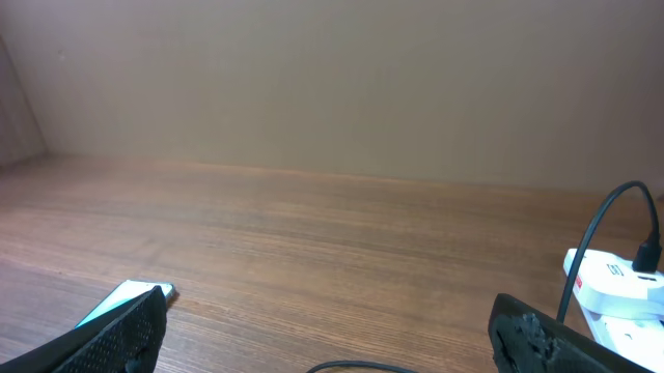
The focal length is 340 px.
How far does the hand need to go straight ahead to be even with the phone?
About 22.1 centimetres
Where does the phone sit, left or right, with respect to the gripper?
Left
